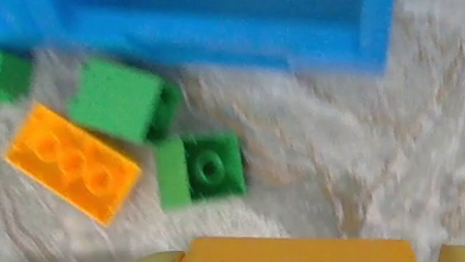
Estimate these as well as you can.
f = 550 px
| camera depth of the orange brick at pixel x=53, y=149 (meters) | 0.265 |
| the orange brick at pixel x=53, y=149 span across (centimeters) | 3.2 |
